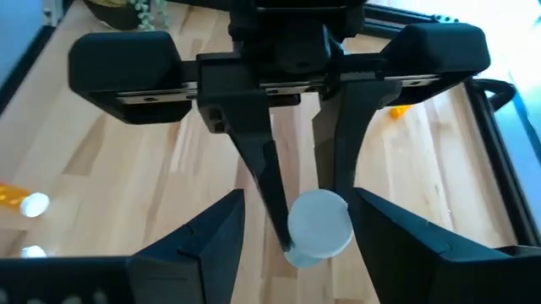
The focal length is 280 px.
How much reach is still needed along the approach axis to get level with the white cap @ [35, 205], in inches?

6.5 in

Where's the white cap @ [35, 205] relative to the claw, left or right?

Left

